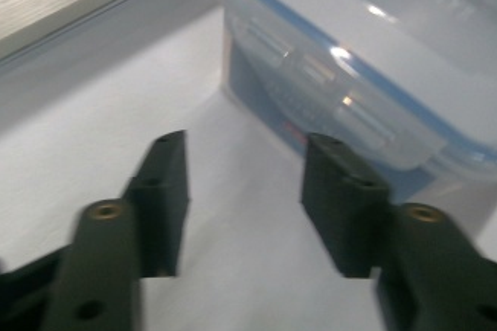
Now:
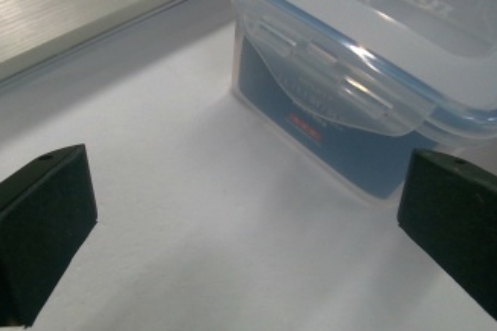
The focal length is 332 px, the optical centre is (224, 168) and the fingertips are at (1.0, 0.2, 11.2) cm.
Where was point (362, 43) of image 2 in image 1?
[362, 59]
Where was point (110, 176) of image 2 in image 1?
[89, 188]
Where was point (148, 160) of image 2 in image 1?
[130, 169]
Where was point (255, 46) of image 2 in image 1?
[244, 51]
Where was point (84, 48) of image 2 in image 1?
[61, 35]
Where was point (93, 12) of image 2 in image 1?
out of view
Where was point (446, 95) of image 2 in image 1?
[455, 128]
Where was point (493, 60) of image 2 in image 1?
out of view
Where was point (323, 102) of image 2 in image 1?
[318, 118]
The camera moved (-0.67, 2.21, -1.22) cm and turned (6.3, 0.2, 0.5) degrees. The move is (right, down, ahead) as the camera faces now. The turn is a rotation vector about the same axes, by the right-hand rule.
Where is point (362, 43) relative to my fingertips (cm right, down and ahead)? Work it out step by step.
Match in image 1: (362, 59)
Lens distortion: small
Corrected for the turn = (362, 59) rotated by (-6.3, -0.2, -0.5) degrees = (356, 97)
Shift in y = 97 - 43 = 54 px
Pixels from centre = 97 - 168 = -71 px
Depth = (focal length * move down - pixels from centre * move ahead) / shift = (332 * 2.21 - (-71) * (-1.22)) / 54 = (733.72 - 86.62) / 54 = 647.1 / 54 = 12.0 cm
Right of the camera = (x - centre x) * depth / focal length = (362 - 224) * 12.0 / 332 = 5.0 cm
Down from the camera = (y - centre y) * depth / focal length = (43 - 168) * 12.0 / 332 = -4.5 cm
Offset = (right, down, depth) - fingertips = (5.0, -4.5, 12.0) - (1.0, 0.2, 11.2) = (4.0, -4.7, 0.8) cm
Between the fingers? no
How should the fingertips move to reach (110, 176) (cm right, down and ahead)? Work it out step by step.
Match in image 1: (89, 188)
Lens distortion: small
Corrected for the turn = (89, 188) rotated by (-6.3, -0.2, -0.5) degrees = (86, 226)
Shift in y = 226 - 176 = 50 px
Pixels from centre = 226 - 168 = 58 px
Depth = (focal length * move down - pixels from centre * move ahead) / shift = (332 * 2.21 - 58 * (-1.22)) / 50 = (733.72 - (-70.76)) / 50 = 804.48 / 50 = 16.1 cm
Right of the camera = (x - centre x) * depth / focal length = (110 - 224) * 16.1 / 332 = -5.5 cm
Down from the camera = (y - centre y) * depth / focal length = (176 - 168) * 16.1 / 332 = 0.4 cm
Offset = (right, down, depth) - fingertips = (-5.5, 0.4, 16.1) - (1.0, 0.2, 11.2) = (-6.5, 0.2, 4.9) cm
Between the fingers? no
